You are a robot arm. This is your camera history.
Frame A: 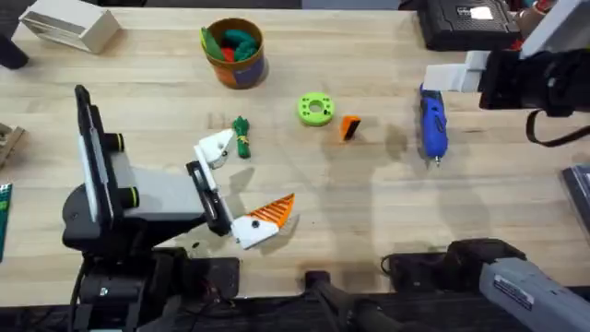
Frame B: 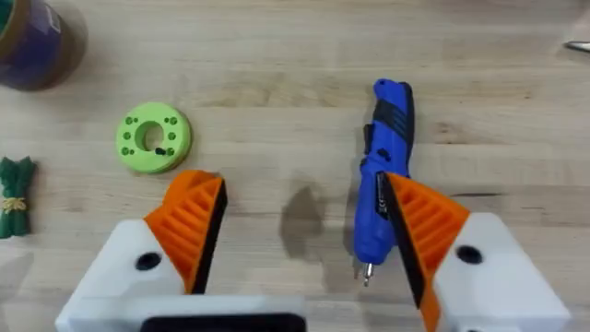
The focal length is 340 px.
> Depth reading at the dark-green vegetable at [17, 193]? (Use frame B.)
Around 41.8 centimeters.
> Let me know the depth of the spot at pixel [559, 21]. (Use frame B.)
Around 40.5 centimeters.
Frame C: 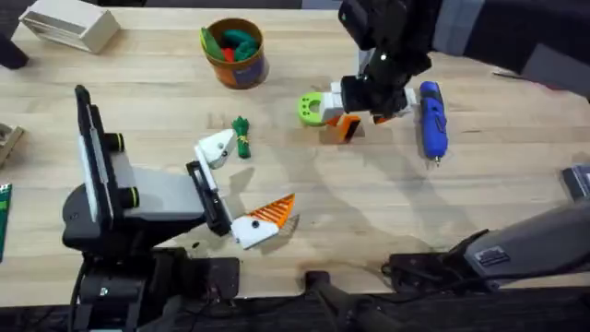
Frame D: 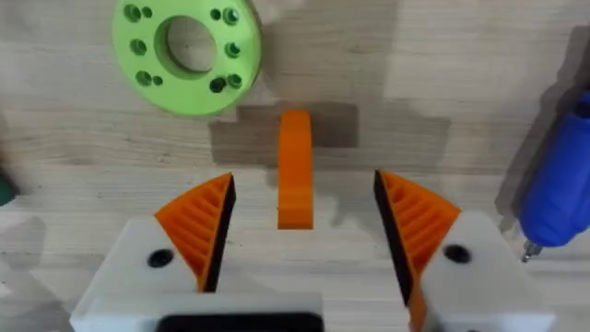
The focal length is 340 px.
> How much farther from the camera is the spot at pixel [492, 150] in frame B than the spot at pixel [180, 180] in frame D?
11.8 centimeters.
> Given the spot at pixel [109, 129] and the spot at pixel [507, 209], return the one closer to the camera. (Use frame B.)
The spot at pixel [507, 209].
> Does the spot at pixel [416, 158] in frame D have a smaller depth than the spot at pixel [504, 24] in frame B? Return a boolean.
True
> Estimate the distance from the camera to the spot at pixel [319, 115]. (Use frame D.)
Around 24.8 centimeters.
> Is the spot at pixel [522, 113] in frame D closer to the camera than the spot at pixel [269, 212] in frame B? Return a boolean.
True
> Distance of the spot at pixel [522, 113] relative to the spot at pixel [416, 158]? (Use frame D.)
Around 8.1 centimeters.
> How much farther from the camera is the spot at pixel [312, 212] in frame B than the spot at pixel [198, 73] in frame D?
16.9 centimeters.
